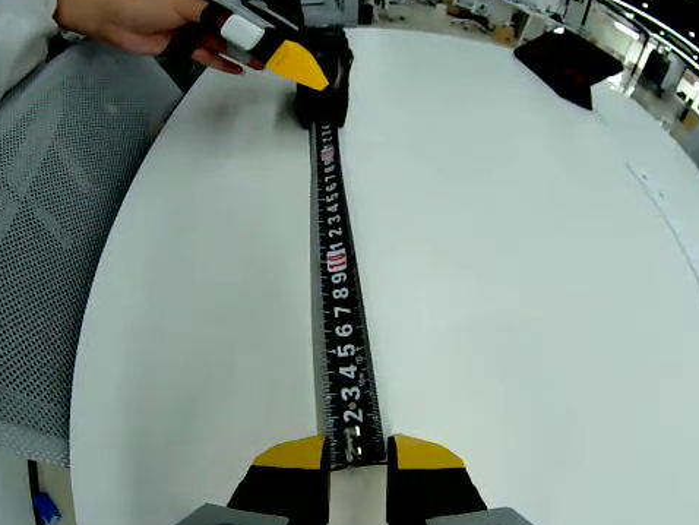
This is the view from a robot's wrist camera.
The blade located at (x=341, y=337) sits 14 centimetres from the camera.
The depth at the spot at pixel (x=173, y=157) is 24 centimetres.
The spot at pixel (x=490, y=193) and the blade located at (x=341, y=337) are 16 centimetres apart.
Seen from the camera, the spot at pixel (x=420, y=424) lies at a depth of 13 centimetres.
The spot at pixel (x=369, y=198) is at a depth of 20 centimetres.
The spot at pixel (x=492, y=325) sits 16 centimetres from the camera.
The depth at the spot at pixel (x=170, y=310) is 16 centimetres.
